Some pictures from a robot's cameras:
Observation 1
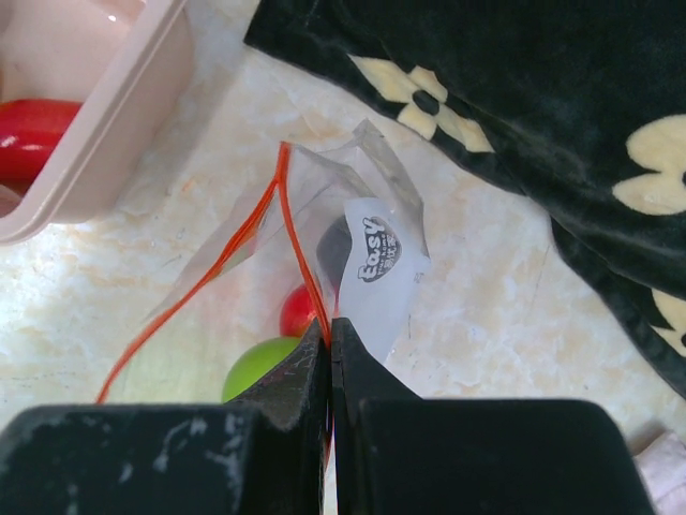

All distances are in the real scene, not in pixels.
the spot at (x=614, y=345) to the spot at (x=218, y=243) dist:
42 centimeters.
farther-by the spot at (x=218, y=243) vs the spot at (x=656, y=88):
13 centimeters.
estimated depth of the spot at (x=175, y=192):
37 centimeters.
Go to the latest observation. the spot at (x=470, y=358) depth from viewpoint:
41 centimeters.
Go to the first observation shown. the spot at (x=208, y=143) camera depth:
38 centimeters.
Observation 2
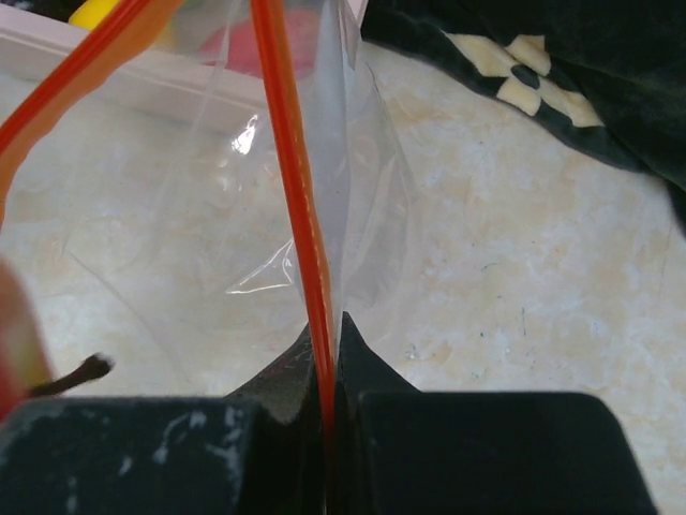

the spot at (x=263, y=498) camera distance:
3 centimeters.
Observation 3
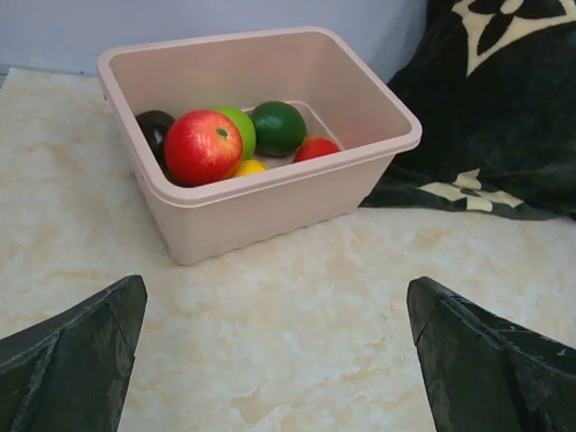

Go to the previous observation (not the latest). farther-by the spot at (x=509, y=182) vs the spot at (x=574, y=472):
34 centimeters.
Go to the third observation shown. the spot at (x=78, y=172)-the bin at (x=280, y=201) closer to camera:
The bin at (x=280, y=201).
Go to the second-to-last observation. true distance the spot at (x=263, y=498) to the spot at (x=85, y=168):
37 centimeters.
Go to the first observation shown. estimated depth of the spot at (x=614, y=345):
44 centimeters.
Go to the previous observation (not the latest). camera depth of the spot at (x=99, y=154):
33 centimeters.
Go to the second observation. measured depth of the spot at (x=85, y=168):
33 centimeters.
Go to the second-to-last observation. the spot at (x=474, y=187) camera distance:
36 centimeters.
